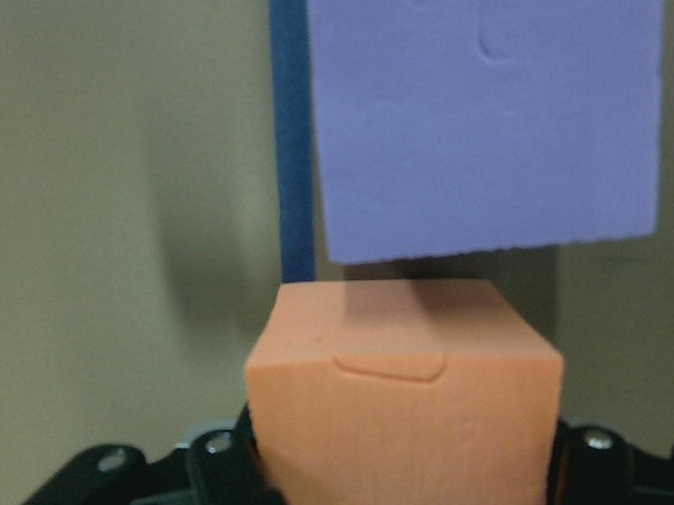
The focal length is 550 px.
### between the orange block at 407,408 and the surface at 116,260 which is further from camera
surface at 116,260

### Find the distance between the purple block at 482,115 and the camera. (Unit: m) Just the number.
0.091

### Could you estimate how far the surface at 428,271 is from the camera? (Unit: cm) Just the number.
16.3

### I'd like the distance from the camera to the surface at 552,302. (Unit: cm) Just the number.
16.2

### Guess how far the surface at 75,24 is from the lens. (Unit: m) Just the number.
0.152

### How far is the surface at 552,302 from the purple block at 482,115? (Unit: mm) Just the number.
89

